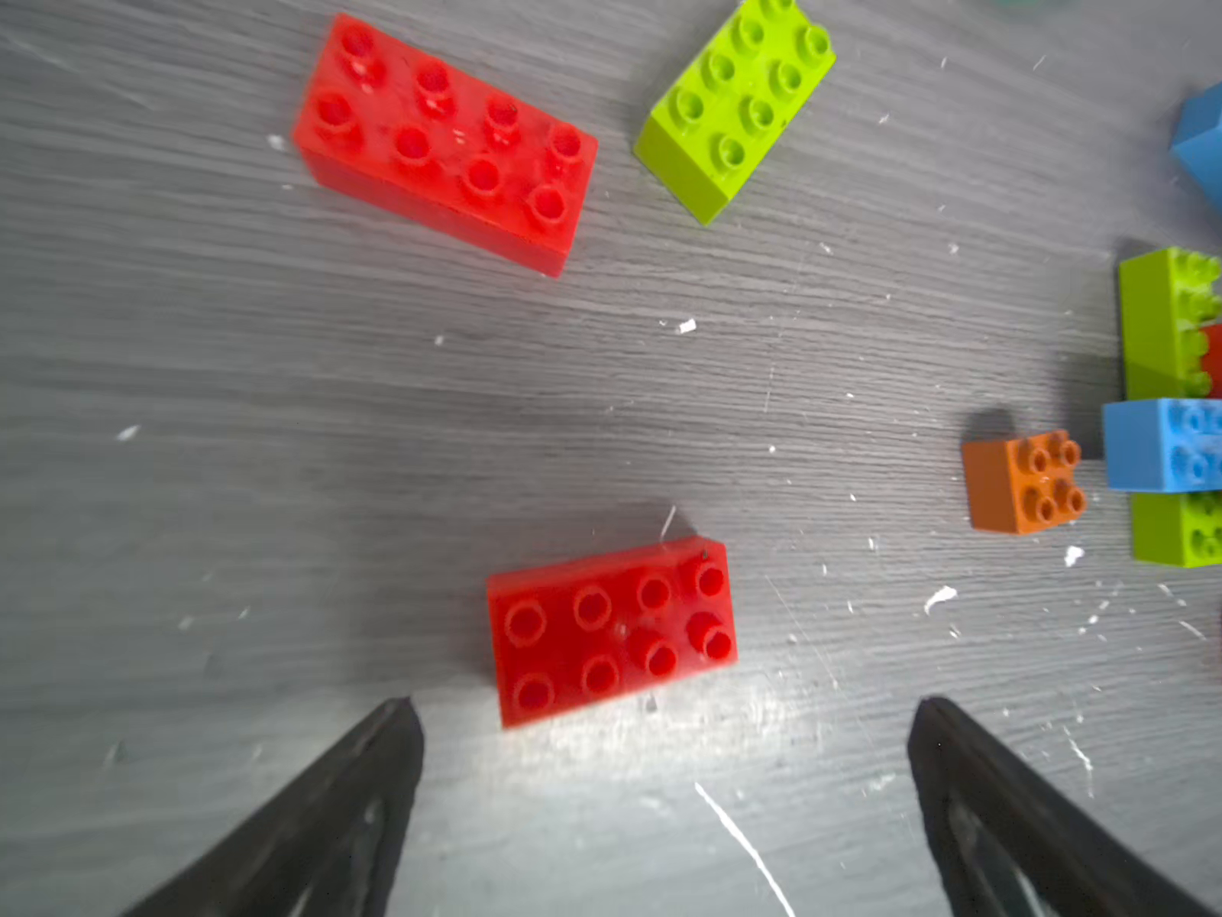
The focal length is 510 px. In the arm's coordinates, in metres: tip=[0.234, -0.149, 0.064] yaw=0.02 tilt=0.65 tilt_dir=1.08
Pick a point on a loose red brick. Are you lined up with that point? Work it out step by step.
Loose red brick: at (612, 630)
Where the gripper would land, going straight down: (612, 676)
Gap right in the picture ~ 0.001 m
Gap up in the picture ~ 0.010 m
Picture right, in the arm's axes = (cos(yaw), sin(yaw)) = (cos(0.02), sin(0.02)) = (1.000, 0.020)
Picture up, in the arm's axes = (-sin(yaw), cos(yaw)) = (-0.020, 1.000)
Move = gap right * picture right + gap up * picture up = 0.001 * (1.000, 0.020) + 0.010 * (-0.020, 1.000) = (0.001, 0.010) m
Target = tip + move = (0.234, -0.149) + (0.001, 0.010) = (0.235, -0.139) m
Distance to move = sqrt(0.001**2 + 0.010**2) = 0.010 m
Lined up (within 0.02 m)? 0.010 < 0.02, so yes
